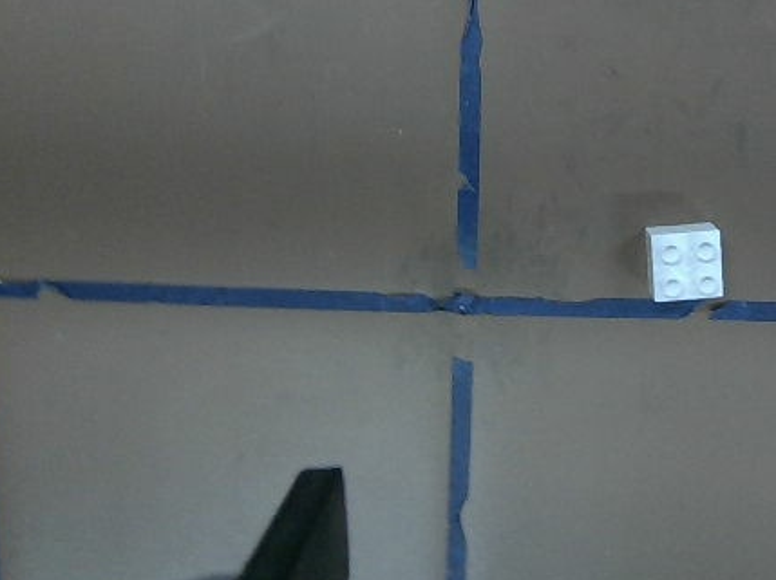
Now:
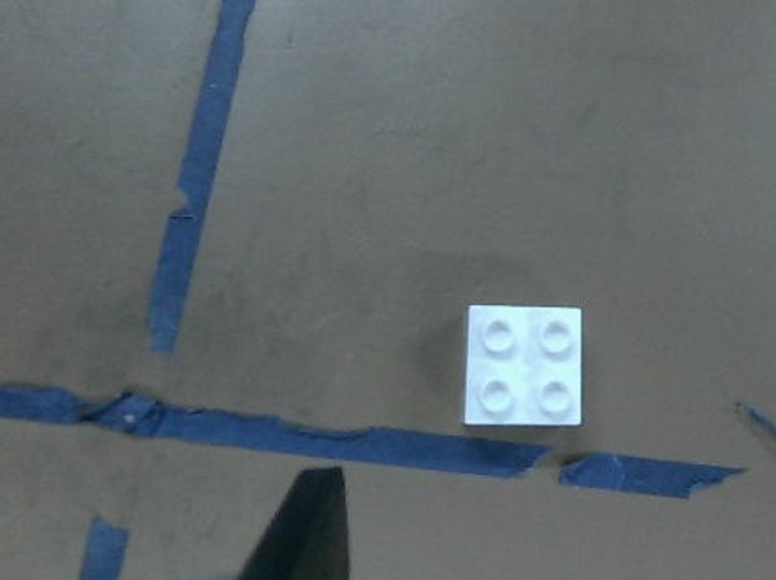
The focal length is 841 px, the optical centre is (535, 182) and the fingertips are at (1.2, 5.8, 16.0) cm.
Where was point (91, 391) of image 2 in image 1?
[437, 293]
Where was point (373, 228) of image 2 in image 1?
[582, 183]
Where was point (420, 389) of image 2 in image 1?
[622, 274]
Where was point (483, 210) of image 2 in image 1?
[650, 163]
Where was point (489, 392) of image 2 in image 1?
[667, 284]
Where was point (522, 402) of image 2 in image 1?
[687, 288]
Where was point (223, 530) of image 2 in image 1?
[523, 358]
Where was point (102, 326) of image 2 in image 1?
[434, 258]
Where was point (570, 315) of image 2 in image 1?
[714, 236]
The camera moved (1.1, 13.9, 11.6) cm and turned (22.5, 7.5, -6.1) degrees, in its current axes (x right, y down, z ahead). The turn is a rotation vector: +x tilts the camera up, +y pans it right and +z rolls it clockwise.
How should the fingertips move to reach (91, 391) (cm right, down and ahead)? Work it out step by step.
Match in image 1: (437, 293)
Lens distortion: small
Corrected for the turn = (437, 293) rotated by (-22.5, -7.5, 6.1) degrees = (266, 656)
Parallax in y = 656 − 391 = 265 px
Pixels from centre = 656 − 182 = 474 px
Depth = (focal length × move down − pixels from centre × move ahead) ÷ parallax = (841 × 13.9 − 474 × 11.6) ÷ 265 = (11689.9 − 5498.4) ÷ 265 = 6191.5 ÷ 265 = 23.4 cm
Right of the camera = (x − centre x) × depth ÷ focal length = (91 − 535) × 23.4 ÷ 841 = -12.4 cm
Down from the camera = (y − centre y) × depth ÷ focal length = (391 − 182) × 23.4 ÷ 841 = 5.8 cm
Offset = (right, down, depth) − fingertips = (-12.4, 5.8, 23.4) − (1.2, 5.8, 16.0) = (-13.6, 0.0, 7.4) cm
Between the fingers? no
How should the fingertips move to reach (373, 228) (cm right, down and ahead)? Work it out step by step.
Match in image 1: (582, 183)
Lens distortion: small
Corrected for the turn = (582, 183) rotated by (-22.5, -7.5, 6.1) degrees = (451, 531)
Parallax in y = 531 − 228 = 303 px
Pixels from centre = 531 − 182 = 349 px
Depth = (focal length × move down − pixels from centre × move ahead) ÷ parallax = (841 × 13.9 − 349 × 11.6) ÷ 303 = (11689.9 − 4048.4) ÷ 303 = 7641.5 ÷ 303 = 25.2 cm
Right of the camera = (x − centre x) × depth ÷ focal length = (373 − 535) × 25.2 ÷ 841 = -4.9 cm
Down from the camera = (y − centre y) × depth ÷ focal length = (228 − 182) × 25.2 ÷ 841 = 1.4 cm
Offset = (right, down, depth) − fingertips = (-4.9, 1.4, 25.2) − (1.2, 5.8, 16.0) = (-6.1, -4.4, 9.2) cm
Between the fingers? no
